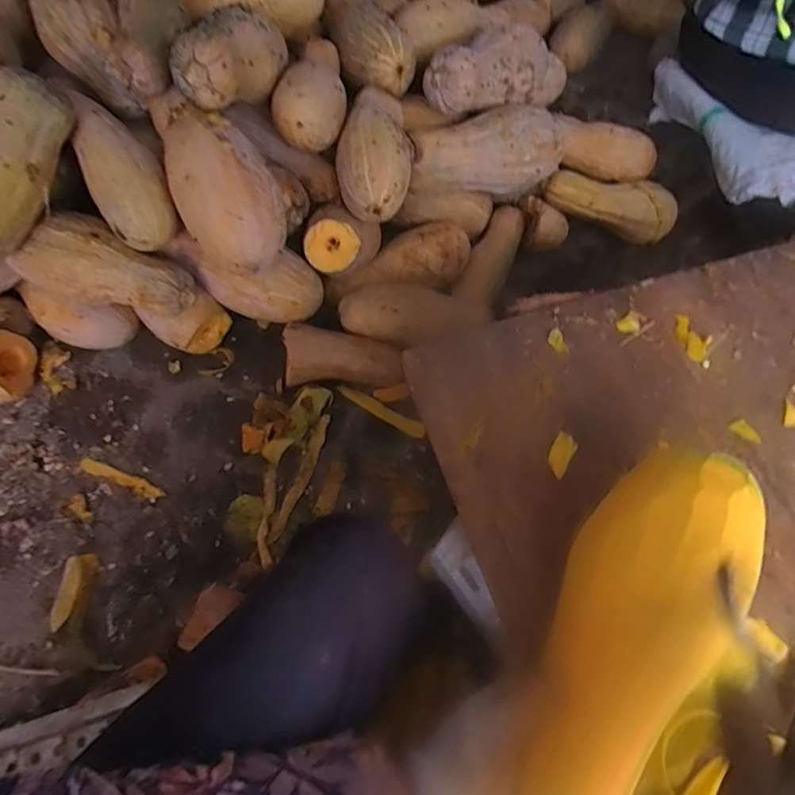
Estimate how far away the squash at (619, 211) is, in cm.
108.6
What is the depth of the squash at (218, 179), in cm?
76.9
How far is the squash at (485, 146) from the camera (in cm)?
98.3
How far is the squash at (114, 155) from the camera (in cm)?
77.5
